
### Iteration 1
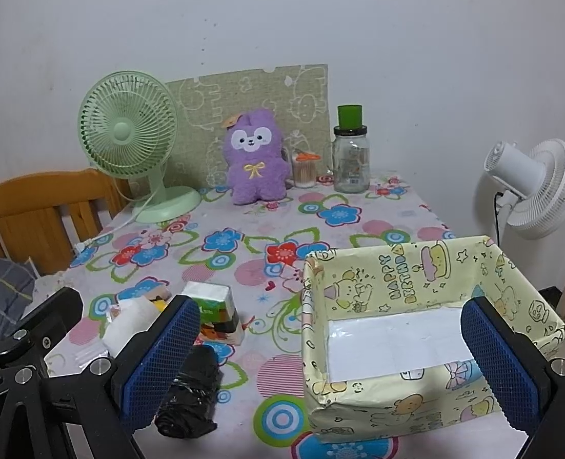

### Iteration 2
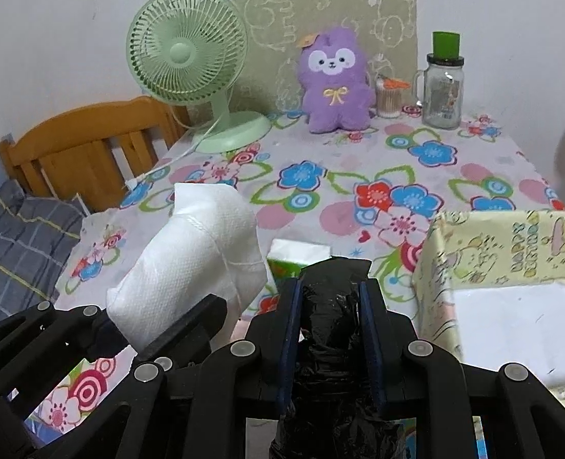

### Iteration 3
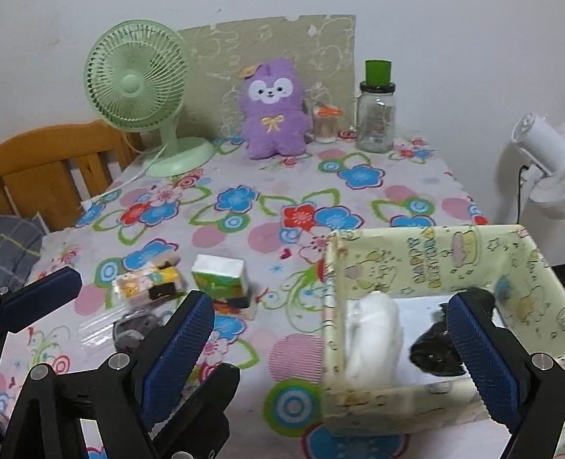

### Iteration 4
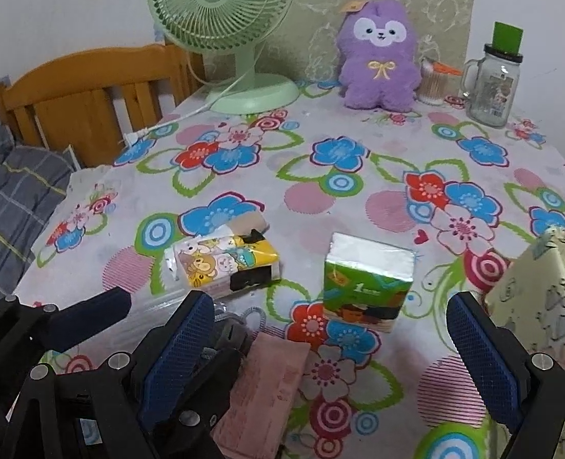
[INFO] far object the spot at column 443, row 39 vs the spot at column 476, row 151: spot at column 443, row 39
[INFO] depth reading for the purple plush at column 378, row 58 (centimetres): 44
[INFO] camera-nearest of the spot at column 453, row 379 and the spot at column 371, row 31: spot at column 453, row 379
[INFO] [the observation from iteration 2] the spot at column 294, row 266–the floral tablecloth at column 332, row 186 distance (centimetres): 22
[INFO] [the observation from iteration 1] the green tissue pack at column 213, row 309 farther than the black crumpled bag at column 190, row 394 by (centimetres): 6
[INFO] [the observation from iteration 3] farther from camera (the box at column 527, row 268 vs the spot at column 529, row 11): spot at column 529, row 11
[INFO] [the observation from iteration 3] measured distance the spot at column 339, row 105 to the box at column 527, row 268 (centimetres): 60
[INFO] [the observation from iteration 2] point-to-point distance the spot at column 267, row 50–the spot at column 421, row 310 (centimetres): 63
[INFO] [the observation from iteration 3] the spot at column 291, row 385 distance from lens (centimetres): 27
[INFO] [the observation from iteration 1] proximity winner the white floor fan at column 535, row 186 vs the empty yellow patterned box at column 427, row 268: empty yellow patterned box
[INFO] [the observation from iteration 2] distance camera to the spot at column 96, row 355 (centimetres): 11
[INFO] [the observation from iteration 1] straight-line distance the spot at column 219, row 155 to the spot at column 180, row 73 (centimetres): 24
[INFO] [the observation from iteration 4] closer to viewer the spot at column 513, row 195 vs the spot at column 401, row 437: spot at column 401, row 437
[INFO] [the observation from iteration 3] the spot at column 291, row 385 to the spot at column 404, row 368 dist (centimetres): 10
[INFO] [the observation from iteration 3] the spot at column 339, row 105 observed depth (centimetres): 71
